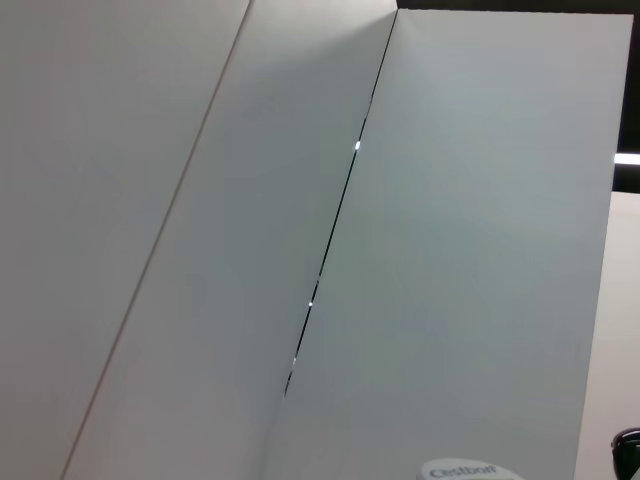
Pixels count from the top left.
Operator: Estimate the true distance between point x=319, y=48 and point x=73, y=454. No need to be exact.
Robot: 0.59 metres.
Operator: Give the 3D distance separating point x=636, y=94 and point x=203, y=435. No need to be exact.
Robot: 2.63 metres.
Operator: Estimate the distance between the camera and point x=295, y=191. No need to be exact.
Robot: 0.83 metres.
Operator: From point x=264, y=89, how far is point x=600, y=22? No need to be exact.
Robot: 0.59 metres.
Operator: Which object has the greater depth, point x=600, y=22 or point x=264, y=89?
Robot: Point x=600, y=22.
Operator: Is point x=203, y=435 at a shallower depth than point x=636, y=94? (Y/N)
Robot: Y.
Operator: What distance is point x=319, y=48 from the camera at? No need to be exact.
Robot: 0.84 metres.
